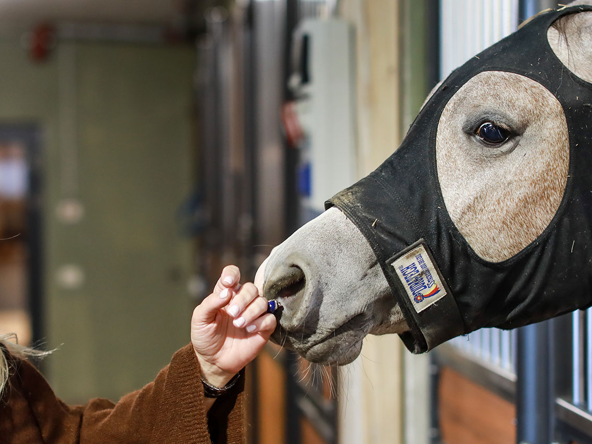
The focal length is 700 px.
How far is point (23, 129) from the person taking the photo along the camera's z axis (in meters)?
5.45

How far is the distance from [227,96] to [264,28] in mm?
992

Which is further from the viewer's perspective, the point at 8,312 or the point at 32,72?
the point at 8,312

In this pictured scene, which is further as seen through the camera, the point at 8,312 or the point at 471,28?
the point at 8,312

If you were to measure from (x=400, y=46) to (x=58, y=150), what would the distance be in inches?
176

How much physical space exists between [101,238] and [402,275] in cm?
513

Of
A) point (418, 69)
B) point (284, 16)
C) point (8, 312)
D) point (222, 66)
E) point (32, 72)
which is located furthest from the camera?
point (8, 312)

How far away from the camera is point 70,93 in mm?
5453

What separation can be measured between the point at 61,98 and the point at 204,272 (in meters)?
2.09

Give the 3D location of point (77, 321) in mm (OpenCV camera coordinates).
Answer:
(-1751, 795, 5550)

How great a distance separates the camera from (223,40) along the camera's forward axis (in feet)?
11.5

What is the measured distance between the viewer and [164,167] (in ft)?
18.6

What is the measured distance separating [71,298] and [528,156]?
5.26 metres

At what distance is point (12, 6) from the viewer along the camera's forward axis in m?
4.81

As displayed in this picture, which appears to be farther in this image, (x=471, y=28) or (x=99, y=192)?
(x=99, y=192)

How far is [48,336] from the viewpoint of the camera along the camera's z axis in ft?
18.1

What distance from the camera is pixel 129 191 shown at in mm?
5612

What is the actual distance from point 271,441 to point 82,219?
11.1 feet

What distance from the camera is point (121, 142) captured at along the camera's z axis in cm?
556

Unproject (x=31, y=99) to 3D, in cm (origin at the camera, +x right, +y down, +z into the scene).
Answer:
(-206, -95, 542)

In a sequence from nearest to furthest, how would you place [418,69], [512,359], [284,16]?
[512,359]
[418,69]
[284,16]

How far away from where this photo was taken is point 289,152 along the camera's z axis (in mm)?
2088

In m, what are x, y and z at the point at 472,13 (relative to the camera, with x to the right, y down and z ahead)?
(0.33, -0.39, 1.32)
